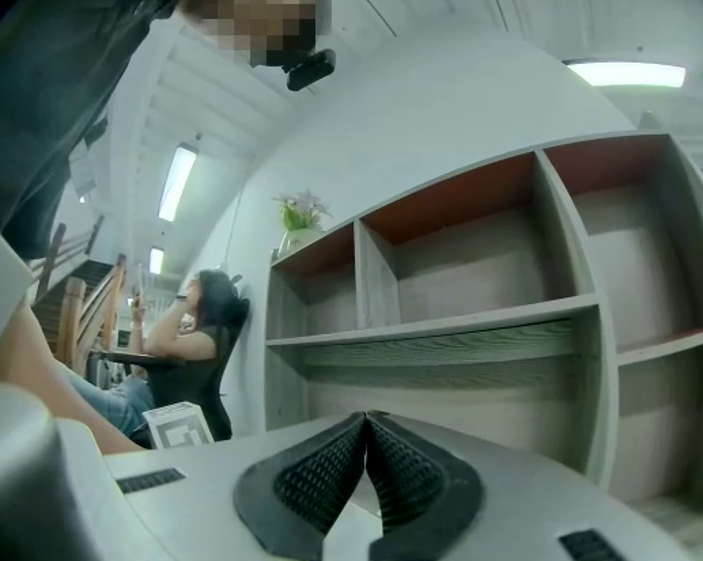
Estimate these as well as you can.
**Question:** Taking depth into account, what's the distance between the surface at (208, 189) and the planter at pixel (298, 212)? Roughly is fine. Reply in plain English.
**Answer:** In the real scene, the surface at (208, 189) and the planter at pixel (298, 212) are separated by 2464 mm, point to point.

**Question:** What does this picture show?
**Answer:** A wide-angle view past a gripper's black jaws shows a mostly empty shelf unit with flowers on top, a seated woman in front of a wooden-railed staircase, and part of another person leaning in at the upper left.

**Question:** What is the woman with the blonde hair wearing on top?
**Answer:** The woman's hair is black, not blonde, and she is wearing a black top.

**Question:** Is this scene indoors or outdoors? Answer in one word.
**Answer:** Indoors

